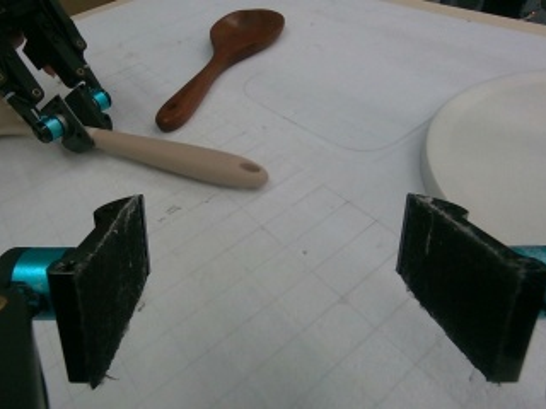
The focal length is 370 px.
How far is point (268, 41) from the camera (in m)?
0.359
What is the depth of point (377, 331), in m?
0.158
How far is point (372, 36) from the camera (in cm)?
35.5
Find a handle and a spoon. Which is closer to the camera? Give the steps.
Handle: at (214, 166), depth ≈ 22.8 cm
Spoon: at (246, 29), depth ≈ 38.2 cm
Comparison: 22.8 < 38.2
Answer: handle
